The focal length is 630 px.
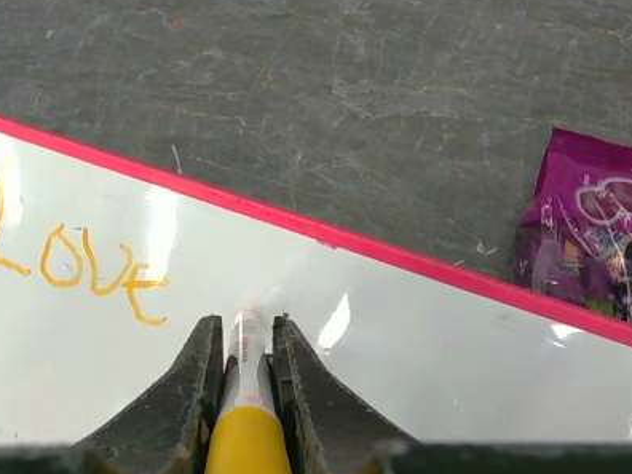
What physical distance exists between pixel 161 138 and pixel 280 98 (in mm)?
98

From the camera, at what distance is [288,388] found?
0.337ft

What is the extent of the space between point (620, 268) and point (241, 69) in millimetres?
319

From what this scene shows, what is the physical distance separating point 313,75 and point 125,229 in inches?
11.83

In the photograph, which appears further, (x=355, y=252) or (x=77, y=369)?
(x=77, y=369)

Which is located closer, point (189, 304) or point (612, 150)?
point (189, 304)

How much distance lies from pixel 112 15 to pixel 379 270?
0.47 meters

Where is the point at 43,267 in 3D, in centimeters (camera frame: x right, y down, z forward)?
(-10.9, 1.2, 24.1)

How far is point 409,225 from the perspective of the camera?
1.384 feet

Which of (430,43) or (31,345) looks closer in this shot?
(31,345)

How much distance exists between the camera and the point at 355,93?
0.48m

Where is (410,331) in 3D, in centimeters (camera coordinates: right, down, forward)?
(3.1, 3.1, 21.1)

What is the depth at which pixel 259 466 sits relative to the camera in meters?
0.08

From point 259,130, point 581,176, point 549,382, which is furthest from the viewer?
point 259,130

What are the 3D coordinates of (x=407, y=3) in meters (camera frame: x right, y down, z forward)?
(0.073, -0.187, 0.516)

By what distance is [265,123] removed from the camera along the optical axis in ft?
1.57

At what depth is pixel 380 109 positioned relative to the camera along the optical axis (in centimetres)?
47.0

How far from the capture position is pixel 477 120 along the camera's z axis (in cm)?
45.4

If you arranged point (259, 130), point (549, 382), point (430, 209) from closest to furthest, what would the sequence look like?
point (549, 382), point (430, 209), point (259, 130)

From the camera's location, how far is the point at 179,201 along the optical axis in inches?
8.73

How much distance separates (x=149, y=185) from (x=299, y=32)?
33.4 cm

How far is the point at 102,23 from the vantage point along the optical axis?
56.3cm

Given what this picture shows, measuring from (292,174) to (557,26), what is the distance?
22.7 centimetres
